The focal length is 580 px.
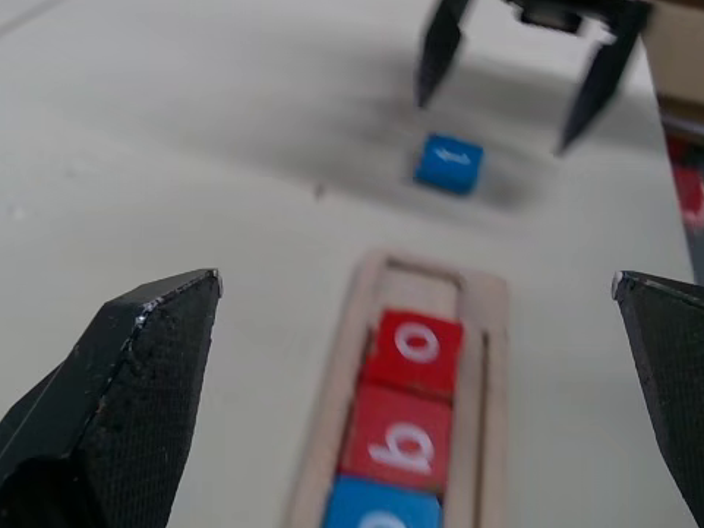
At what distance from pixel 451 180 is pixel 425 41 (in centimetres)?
7.5

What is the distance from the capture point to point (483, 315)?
0.22m

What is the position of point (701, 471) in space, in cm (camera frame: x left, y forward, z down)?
(-4.7, 7.6, 2.8)

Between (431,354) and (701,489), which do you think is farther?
(431,354)

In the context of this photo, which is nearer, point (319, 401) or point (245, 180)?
point (319, 401)

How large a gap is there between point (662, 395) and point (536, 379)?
0.12 meters

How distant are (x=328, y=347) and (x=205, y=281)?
10.6 cm

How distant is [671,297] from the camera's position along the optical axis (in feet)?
0.28

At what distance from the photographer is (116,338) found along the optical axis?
7.1cm

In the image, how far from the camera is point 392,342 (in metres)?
0.19

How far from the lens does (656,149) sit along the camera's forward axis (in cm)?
32.9

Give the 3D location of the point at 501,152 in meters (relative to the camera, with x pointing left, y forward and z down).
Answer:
(-0.079, 0.301, -0.059)

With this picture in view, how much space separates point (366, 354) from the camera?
200 millimetres

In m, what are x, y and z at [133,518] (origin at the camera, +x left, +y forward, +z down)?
(0.026, 0.069, 0.030)

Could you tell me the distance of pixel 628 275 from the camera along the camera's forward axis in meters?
0.10

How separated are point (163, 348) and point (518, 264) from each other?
193mm

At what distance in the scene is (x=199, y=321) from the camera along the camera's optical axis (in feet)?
0.31

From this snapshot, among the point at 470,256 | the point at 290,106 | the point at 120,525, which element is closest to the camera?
the point at 120,525

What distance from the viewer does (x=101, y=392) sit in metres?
0.06

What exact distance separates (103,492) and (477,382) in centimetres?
15.4

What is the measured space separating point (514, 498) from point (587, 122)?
0.17 m

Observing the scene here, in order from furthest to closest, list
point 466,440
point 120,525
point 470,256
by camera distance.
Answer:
point 470,256
point 466,440
point 120,525
